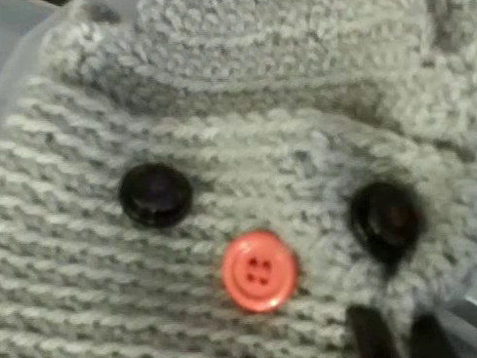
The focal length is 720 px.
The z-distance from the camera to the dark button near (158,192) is 16.8 cm.
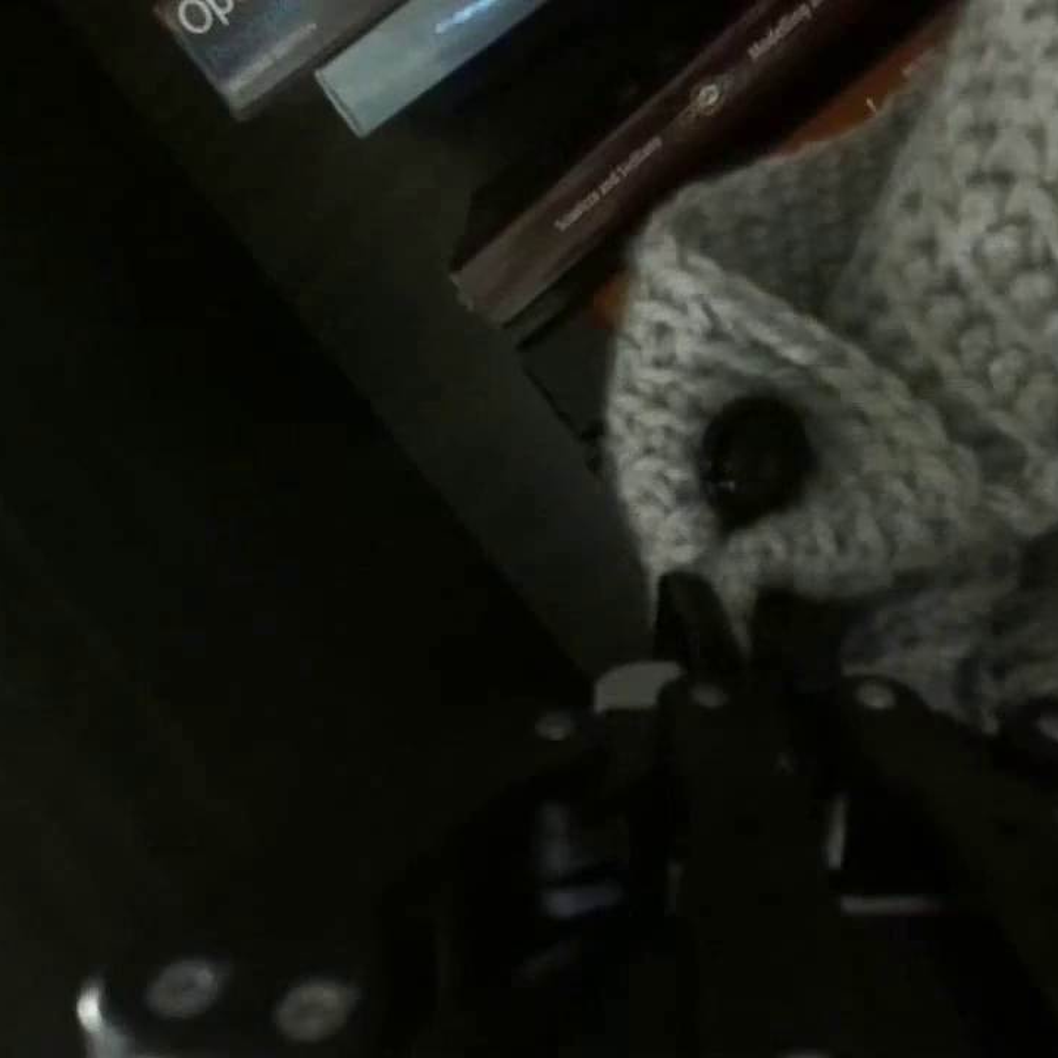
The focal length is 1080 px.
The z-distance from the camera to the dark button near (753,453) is 14.8 cm.
